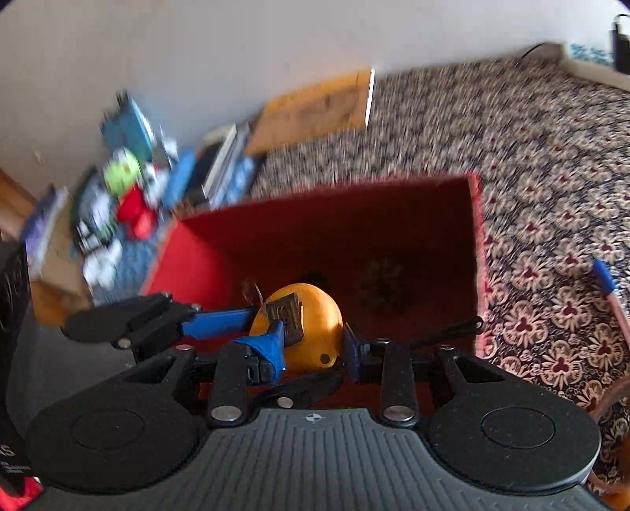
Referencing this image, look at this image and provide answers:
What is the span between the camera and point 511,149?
27.1 cm

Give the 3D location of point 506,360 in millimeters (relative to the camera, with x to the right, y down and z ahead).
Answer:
(154, 84, 189)

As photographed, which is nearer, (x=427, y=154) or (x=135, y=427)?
(x=135, y=427)

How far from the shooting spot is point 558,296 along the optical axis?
18.5 cm

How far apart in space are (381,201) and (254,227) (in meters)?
0.123

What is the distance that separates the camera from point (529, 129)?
10.54 inches

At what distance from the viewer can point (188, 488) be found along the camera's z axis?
0.111 ft

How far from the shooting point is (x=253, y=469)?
0.040 meters

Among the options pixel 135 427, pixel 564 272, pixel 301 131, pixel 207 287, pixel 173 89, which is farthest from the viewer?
pixel 173 89

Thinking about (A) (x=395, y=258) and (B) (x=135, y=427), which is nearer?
(B) (x=135, y=427)

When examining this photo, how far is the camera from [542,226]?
0.219m

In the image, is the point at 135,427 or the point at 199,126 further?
the point at 199,126

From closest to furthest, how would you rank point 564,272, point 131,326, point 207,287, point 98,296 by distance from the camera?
point 131,326 → point 564,272 → point 207,287 → point 98,296

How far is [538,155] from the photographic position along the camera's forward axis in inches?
9.79

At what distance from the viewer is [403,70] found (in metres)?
0.447

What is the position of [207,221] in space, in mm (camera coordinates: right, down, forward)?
(-103, -34, 270)

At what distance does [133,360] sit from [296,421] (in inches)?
3.63

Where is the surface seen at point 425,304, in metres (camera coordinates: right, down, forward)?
(0.096, 0.042, 0.242)

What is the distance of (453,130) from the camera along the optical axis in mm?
326

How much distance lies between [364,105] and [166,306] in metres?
0.413

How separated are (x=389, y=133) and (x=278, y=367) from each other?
0.370m

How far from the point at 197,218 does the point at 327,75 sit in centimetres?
42.6

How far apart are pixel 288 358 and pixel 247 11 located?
1.921 ft
